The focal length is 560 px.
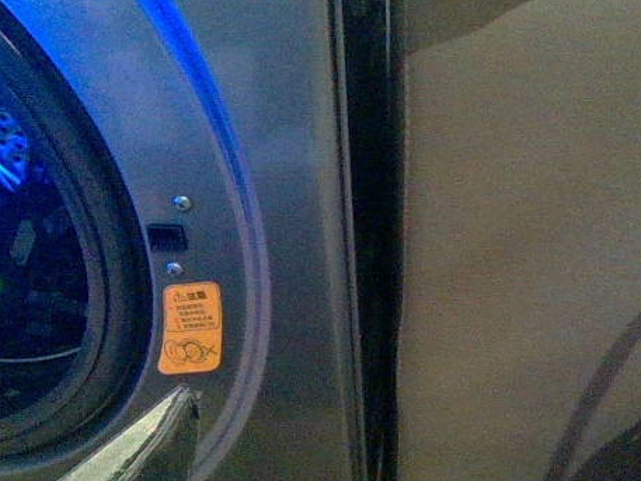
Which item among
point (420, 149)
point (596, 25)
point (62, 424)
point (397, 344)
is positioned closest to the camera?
point (596, 25)

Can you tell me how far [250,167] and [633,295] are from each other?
0.660 ft

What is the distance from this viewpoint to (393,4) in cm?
24.0

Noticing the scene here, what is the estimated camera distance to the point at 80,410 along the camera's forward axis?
1.199ft

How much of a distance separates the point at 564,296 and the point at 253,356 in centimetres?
17.1

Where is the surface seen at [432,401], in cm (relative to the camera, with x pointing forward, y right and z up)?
(32.4, 6.7, -9.6)

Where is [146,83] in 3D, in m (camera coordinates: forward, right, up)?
(0.249, -0.074, 0.067)

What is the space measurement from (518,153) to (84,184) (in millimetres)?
207

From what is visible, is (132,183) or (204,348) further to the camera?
(204,348)

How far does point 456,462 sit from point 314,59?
0.834 ft

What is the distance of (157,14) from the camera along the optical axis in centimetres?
23.4

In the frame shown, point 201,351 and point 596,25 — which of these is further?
point 201,351

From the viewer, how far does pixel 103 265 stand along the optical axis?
12.07 inches

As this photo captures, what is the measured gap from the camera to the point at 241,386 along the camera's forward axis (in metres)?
0.323

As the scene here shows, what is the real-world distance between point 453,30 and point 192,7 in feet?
0.350

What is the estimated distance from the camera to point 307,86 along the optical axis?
0.785 feet

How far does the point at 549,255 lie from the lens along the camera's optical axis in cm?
27.0

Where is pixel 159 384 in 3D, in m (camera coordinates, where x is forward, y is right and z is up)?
(0.334, -0.094, -0.085)

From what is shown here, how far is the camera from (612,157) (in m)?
0.245

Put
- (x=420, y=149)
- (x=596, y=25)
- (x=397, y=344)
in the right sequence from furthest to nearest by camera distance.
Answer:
(x=397, y=344)
(x=420, y=149)
(x=596, y=25)

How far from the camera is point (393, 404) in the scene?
1.116 ft

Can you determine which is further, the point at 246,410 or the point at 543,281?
the point at 246,410

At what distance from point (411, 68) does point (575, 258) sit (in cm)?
12.4
